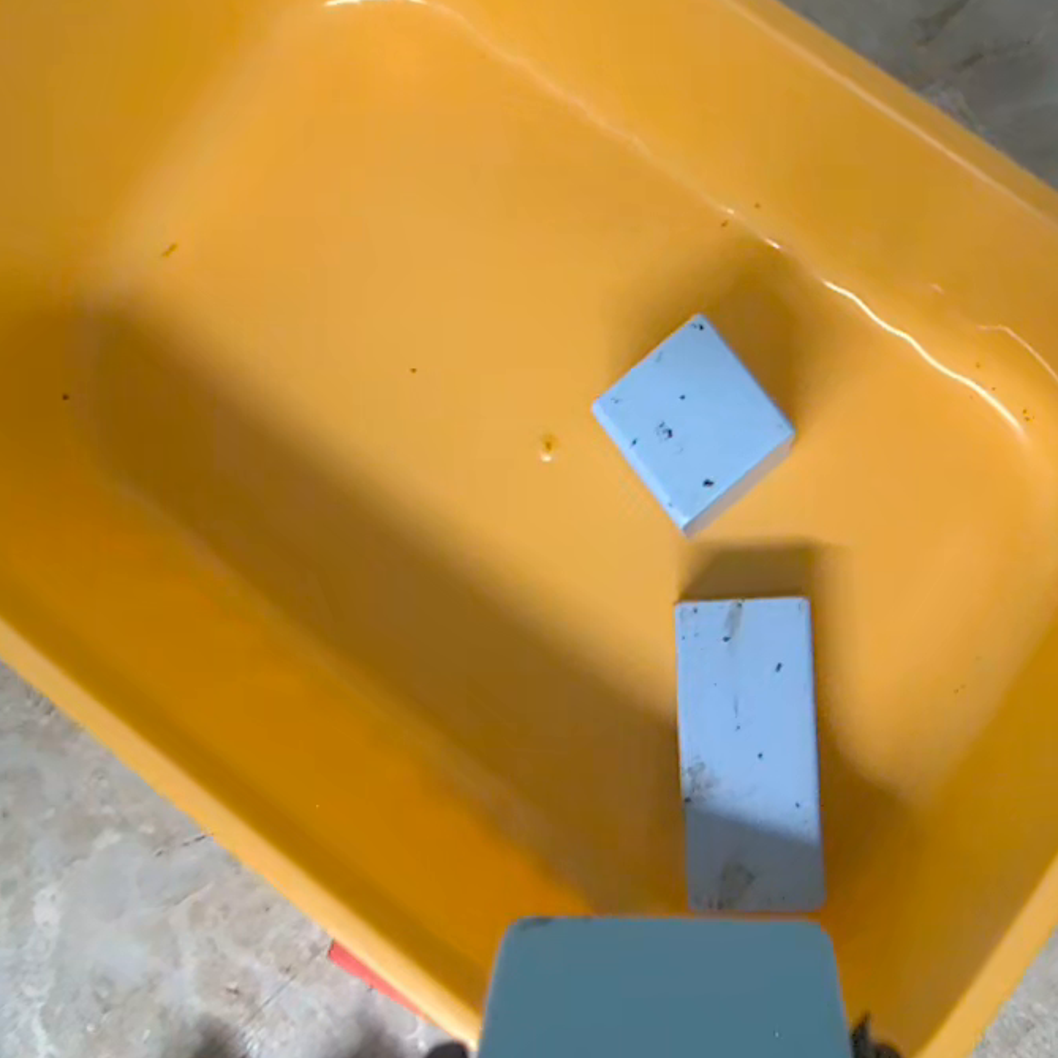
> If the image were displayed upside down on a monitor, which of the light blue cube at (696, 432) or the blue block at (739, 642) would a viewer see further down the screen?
the light blue cube
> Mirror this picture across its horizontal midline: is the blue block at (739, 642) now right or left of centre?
right
